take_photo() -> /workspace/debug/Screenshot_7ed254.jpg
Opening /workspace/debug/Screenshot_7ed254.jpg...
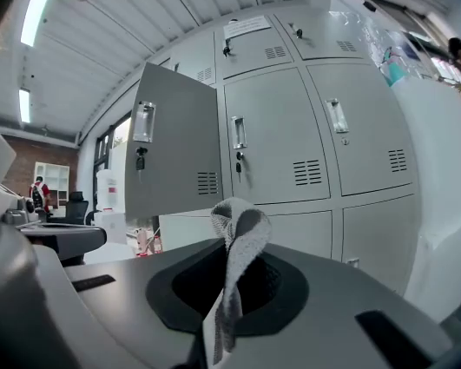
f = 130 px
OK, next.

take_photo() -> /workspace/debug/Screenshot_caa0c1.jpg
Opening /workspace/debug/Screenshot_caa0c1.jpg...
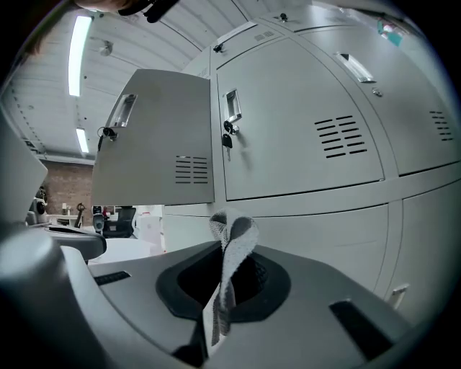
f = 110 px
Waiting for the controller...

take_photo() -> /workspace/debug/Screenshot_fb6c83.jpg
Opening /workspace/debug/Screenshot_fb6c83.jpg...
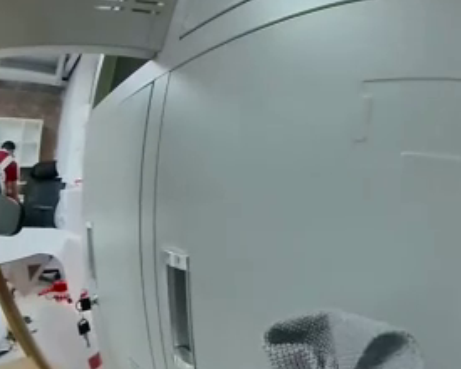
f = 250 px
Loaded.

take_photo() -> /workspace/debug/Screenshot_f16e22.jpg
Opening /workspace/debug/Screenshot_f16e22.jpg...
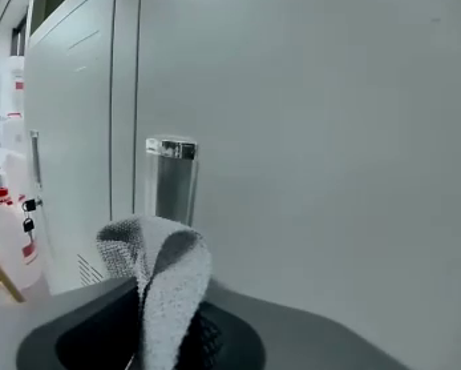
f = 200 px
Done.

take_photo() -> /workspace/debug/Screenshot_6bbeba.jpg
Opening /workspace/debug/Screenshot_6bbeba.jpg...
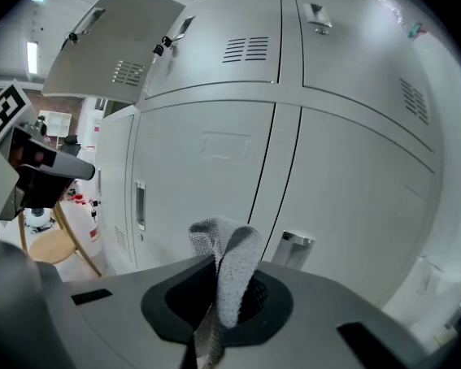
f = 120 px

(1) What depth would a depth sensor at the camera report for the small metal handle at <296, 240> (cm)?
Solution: 13.7 cm
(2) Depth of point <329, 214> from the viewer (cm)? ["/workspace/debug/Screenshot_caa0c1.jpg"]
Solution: 11.2 cm
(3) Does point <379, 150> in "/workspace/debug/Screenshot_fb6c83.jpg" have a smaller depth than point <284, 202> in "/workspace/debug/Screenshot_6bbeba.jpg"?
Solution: yep
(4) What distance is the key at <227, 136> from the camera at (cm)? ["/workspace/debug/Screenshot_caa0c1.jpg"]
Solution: 18.2 cm
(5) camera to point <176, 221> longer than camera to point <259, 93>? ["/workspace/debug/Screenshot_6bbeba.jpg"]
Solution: yep
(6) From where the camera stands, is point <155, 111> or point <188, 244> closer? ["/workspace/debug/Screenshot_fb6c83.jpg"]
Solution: point <188, 244>
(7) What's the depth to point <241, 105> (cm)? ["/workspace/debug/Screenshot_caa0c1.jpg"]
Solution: 20.8 cm
